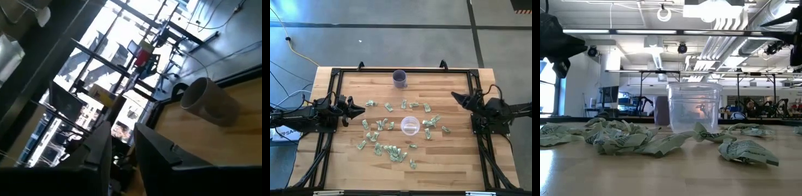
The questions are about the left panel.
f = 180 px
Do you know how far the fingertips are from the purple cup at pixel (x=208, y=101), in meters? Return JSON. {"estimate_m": 0.330}
